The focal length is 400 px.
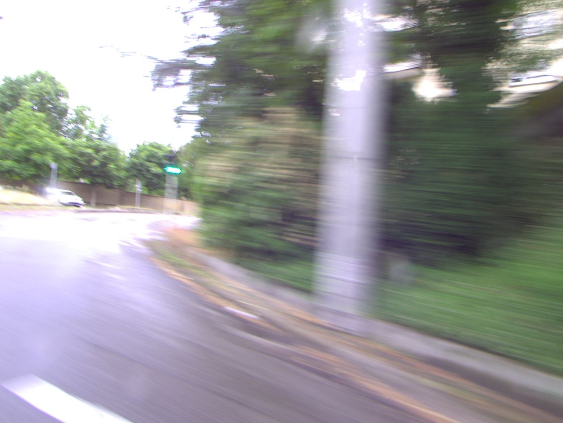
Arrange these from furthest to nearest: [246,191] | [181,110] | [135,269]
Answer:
[181,110], [135,269], [246,191]

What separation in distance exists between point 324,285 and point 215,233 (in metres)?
4.37

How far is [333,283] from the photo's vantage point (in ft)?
16.2

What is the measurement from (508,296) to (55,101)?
67.4m

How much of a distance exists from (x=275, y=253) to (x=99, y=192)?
4430 cm

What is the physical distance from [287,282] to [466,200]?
2.61 metres

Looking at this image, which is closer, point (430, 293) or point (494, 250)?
point (430, 293)

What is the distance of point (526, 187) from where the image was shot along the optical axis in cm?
527

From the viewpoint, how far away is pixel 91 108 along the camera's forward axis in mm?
62445

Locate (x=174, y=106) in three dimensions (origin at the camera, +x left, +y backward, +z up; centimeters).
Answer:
(243, -889, 227)

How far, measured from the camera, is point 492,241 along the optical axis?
509 cm

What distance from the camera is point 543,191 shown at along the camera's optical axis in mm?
6280

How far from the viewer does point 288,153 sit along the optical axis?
611cm

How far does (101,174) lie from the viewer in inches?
1614

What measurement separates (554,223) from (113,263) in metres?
7.93

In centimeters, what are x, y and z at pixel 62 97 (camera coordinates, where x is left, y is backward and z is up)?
(3454, -6136, 1721)

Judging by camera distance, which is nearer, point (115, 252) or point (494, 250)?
point (494, 250)

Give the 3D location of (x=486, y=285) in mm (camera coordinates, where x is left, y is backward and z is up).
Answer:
(-2346, -4657, -820)

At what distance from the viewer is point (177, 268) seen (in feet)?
26.5

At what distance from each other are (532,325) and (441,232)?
1521mm

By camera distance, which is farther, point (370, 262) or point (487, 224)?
point (370, 262)

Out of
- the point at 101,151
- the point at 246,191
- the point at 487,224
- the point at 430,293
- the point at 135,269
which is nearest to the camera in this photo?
the point at 430,293

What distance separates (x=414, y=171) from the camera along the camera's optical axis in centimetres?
539
